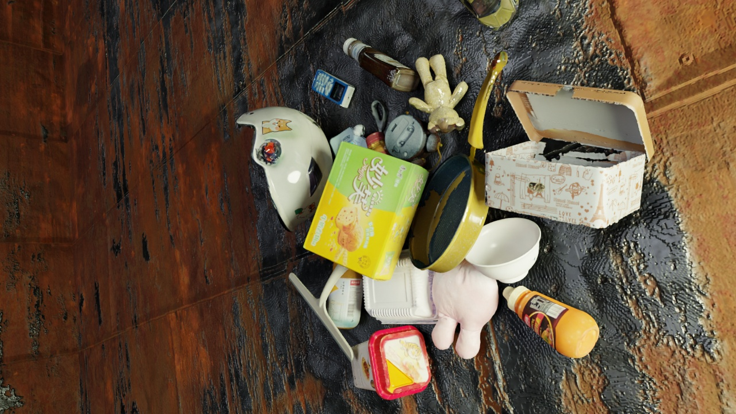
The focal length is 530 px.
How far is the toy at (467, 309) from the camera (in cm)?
87.1
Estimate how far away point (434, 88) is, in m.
0.898
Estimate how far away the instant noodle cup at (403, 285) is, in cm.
96.9
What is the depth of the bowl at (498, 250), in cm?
80.3
